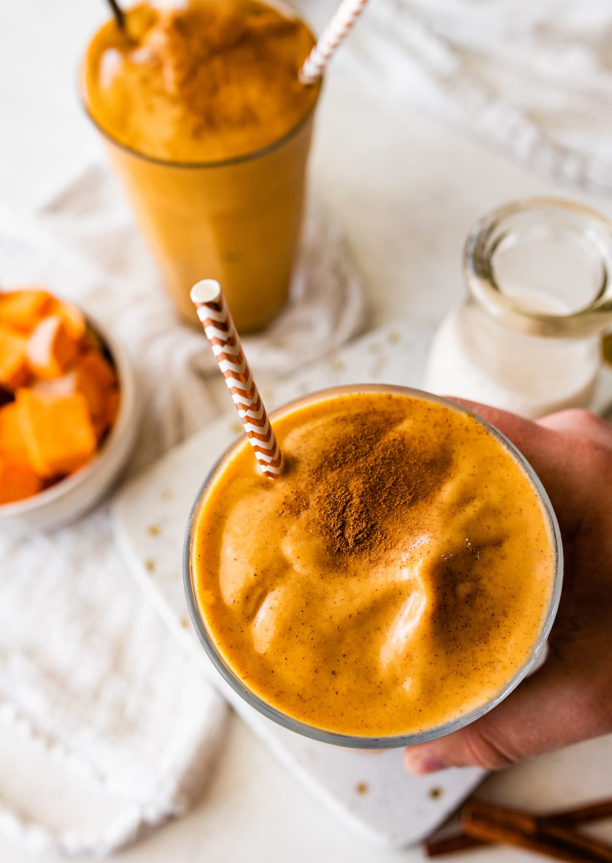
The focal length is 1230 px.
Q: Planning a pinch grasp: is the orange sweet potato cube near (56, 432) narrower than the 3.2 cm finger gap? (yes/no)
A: yes
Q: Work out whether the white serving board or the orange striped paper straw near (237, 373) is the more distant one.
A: the white serving board
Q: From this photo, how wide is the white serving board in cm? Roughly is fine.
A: approximately 15 cm
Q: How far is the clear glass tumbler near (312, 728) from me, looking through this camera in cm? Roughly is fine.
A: approximately 28 cm
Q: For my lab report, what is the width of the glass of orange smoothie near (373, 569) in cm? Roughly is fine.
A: approximately 9 cm
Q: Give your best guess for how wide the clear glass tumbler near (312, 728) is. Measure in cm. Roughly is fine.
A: approximately 9 cm
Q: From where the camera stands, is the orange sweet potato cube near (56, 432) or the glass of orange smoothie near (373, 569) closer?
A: the glass of orange smoothie
